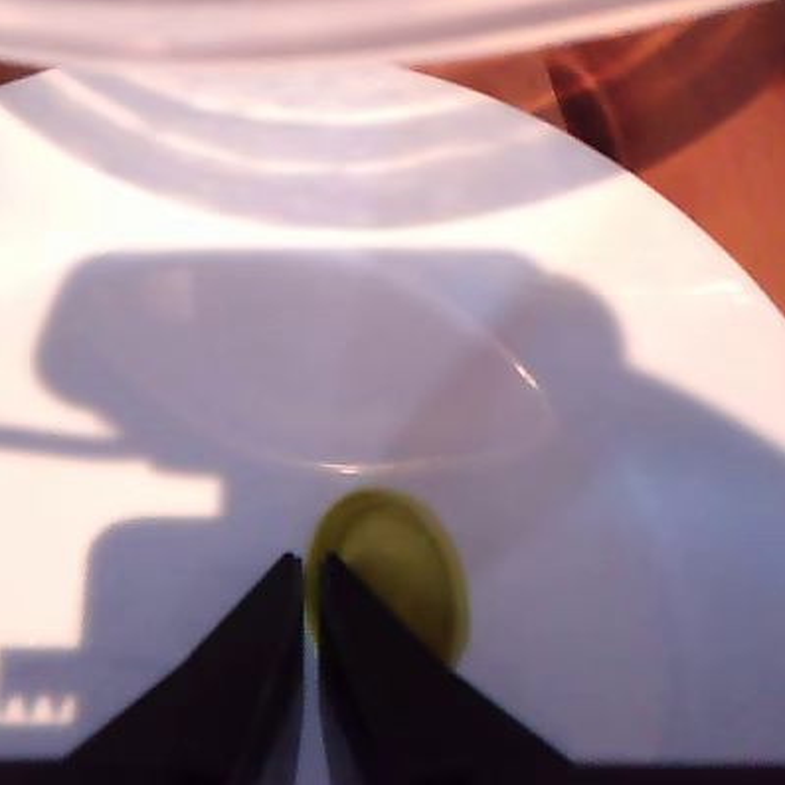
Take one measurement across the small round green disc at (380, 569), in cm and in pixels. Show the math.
Actual span ≈ 2.5 cm
Edge pixels: (309, 555), (464, 587)
Apparent span = √((464 − 309)² + (587 − 555)²) = 158 px
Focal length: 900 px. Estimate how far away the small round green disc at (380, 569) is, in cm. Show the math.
Distance = focal length × actual span / apparent span = 900 × 2.5 / 158 = 14.2 cm
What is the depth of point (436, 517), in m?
0.145
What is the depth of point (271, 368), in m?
0.152
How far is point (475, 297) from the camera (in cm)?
15.1
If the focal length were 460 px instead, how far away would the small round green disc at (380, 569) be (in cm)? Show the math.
Distance = focal length × actual span / apparent span = 460 × 2.5 / 158 = 7.3 cm
